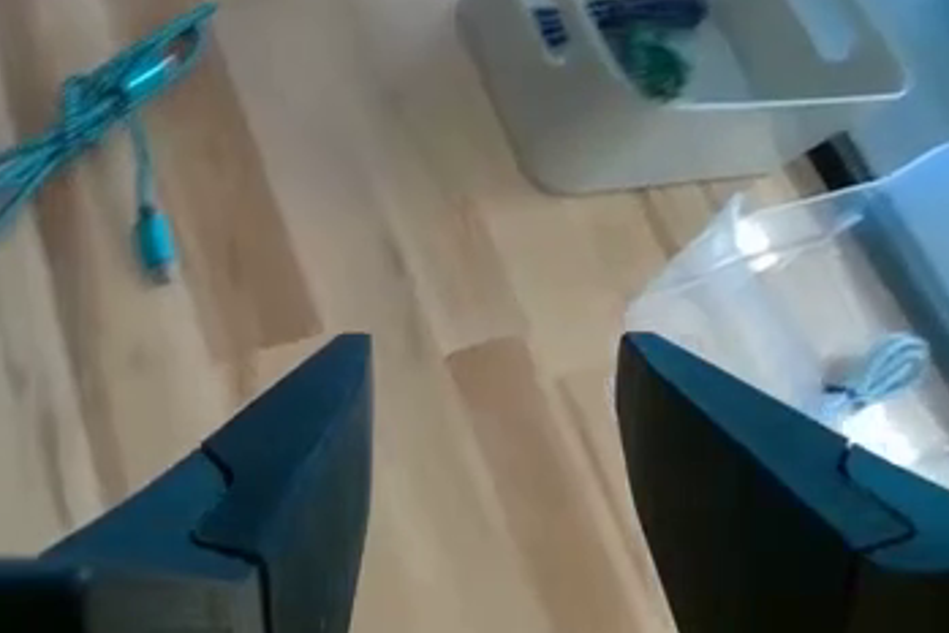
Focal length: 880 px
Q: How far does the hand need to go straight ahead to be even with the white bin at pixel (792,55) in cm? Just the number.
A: 38.5
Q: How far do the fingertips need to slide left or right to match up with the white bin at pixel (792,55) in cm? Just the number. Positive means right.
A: 18.9
